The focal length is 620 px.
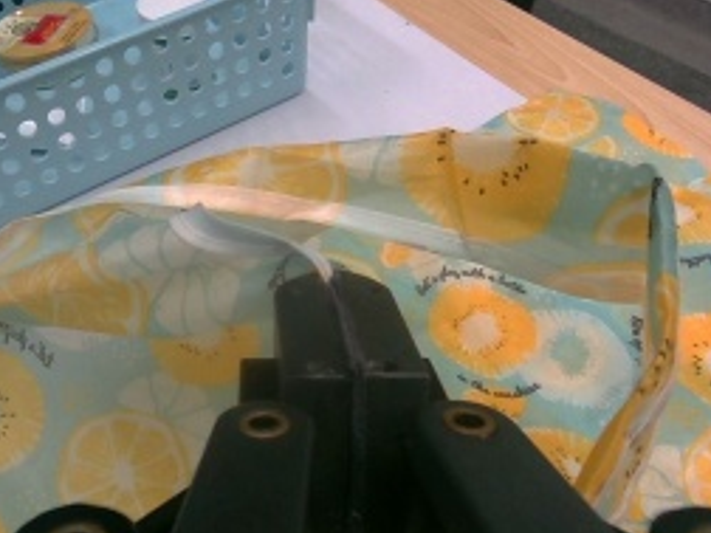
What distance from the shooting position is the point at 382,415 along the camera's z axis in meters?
0.080

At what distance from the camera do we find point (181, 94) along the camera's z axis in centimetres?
31.7

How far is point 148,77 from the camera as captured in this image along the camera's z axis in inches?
11.67

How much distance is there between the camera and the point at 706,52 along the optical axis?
1496mm

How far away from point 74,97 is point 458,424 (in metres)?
0.268

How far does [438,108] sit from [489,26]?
4.95 inches

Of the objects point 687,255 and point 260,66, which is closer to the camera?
point 687,255

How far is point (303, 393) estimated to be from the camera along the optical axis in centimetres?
7.9

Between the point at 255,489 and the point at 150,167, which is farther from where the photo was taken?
the point at 150,167

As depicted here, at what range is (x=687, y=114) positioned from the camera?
0.407 metres

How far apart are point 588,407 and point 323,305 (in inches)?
7.42

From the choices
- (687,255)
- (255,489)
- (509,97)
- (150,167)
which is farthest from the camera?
(509,97)

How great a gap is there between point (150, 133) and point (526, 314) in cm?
21.2

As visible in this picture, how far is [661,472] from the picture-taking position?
24.3cm

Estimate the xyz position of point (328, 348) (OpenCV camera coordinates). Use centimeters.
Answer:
(-0.4, 1.2, 8.8)

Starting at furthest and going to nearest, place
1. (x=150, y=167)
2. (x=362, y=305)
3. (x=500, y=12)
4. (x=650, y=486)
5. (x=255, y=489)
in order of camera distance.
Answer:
(x=500, y=12)
(x=150, y=167)
(x=650, y=486)
(x=362, y=305)
(x=255, y=489)

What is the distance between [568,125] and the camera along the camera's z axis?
36.5cm

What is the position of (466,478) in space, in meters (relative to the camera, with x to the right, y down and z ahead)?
(0.011, 0.022, 0.064)

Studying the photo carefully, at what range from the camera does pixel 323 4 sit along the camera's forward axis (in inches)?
17.43

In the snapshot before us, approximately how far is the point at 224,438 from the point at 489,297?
9.20 inches

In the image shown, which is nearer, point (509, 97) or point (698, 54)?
point (509, 97)

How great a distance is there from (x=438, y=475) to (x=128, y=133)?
11.59 inches

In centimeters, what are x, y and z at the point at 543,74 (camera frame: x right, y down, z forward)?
(12.1, -12.5, 42.5)
